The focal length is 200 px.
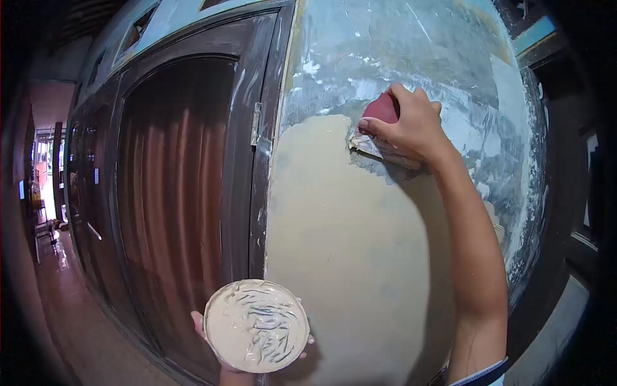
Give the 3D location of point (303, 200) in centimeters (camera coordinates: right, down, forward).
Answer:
(0.4, 0.7, 34.1)

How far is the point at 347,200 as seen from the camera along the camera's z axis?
0.326 m

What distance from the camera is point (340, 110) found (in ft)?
0.999

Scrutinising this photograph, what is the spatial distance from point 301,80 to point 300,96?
32 millimetres

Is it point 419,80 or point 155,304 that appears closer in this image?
point 419,80

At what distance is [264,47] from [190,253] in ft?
2.570

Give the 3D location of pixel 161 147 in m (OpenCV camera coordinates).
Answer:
(-0.612, -0.215, 0.689)

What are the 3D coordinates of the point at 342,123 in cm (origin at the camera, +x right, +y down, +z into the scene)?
(6.9, -12.1, 30.7)

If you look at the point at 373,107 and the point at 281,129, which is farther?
the point at 281,129

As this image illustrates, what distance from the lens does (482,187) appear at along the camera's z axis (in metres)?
0.257

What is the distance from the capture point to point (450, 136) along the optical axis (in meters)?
0.265

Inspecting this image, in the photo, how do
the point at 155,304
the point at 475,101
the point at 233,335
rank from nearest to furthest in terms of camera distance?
1. the point at 233,335
2. the point at 475,101
3. the point at 155,304

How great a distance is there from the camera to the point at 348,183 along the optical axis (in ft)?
1.051

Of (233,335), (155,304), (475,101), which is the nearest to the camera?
(233,335)

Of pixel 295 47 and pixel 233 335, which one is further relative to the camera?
pixel 295 47

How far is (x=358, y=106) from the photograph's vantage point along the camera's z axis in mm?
296

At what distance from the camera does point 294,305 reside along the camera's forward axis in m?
0.277

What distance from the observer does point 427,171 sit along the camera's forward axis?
0.285 meters

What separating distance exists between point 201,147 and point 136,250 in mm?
729

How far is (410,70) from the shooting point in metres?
0.261

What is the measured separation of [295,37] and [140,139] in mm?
855

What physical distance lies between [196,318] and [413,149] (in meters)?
0.373

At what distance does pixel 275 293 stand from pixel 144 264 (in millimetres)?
1000
